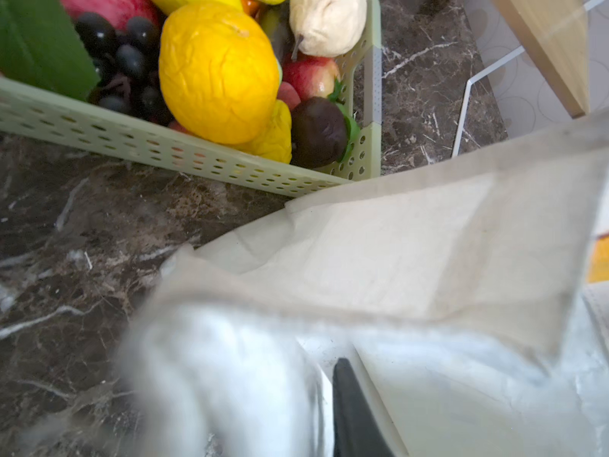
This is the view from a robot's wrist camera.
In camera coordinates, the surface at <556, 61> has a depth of 26 centimeters.
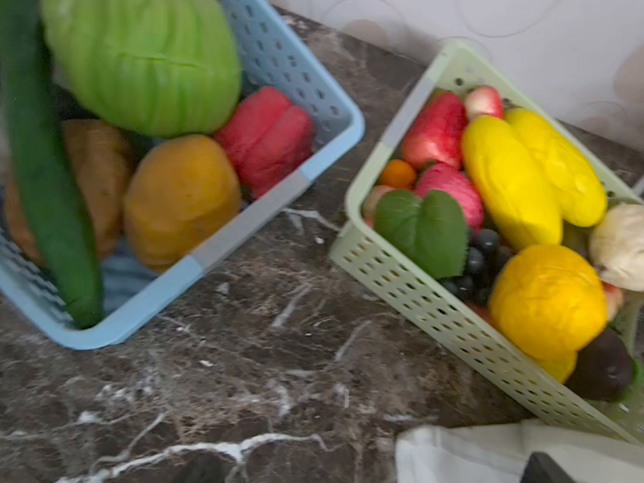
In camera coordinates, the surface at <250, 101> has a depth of 28 centimeters.
